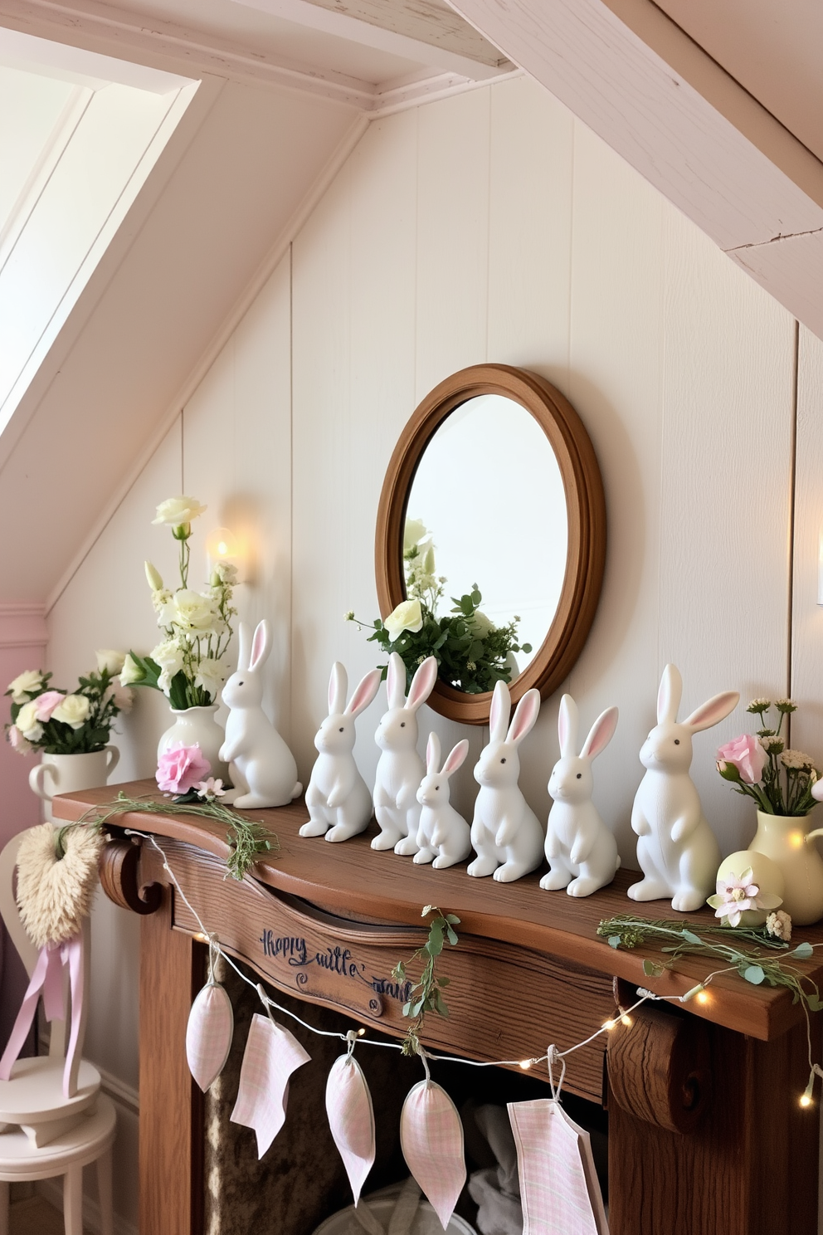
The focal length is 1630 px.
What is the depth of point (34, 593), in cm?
229.6
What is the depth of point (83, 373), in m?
1.978
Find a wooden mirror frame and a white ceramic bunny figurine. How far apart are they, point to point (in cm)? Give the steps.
Wooden mirror frame: at (577, 508), depth ≈ 159.7 cm
White ceramic bunny figurine: at (675, 805), depth ≈ 146.8 cm
Gap in the image plane ≈ 28.7 cm
Depth gap = 159.7 - 146.8 = 12.9 cm
Straight-line distance = √(gap in the image plane² + depth gap²) = √(28.7² + 12.9²) = 31.5 cm
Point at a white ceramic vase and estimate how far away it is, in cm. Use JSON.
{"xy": [70, 773], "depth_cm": 211.1}
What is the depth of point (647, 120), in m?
1.124
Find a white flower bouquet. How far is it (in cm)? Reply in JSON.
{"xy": [185, 622], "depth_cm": 190.3}
